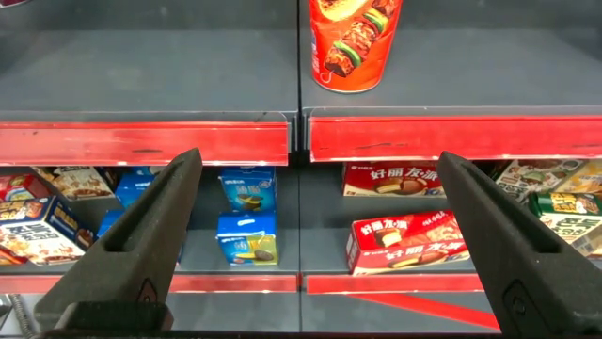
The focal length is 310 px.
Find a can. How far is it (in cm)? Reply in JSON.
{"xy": [352, 24], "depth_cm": 25.8}
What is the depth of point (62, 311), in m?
0.061
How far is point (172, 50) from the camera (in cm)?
34.2
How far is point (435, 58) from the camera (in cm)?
33.3
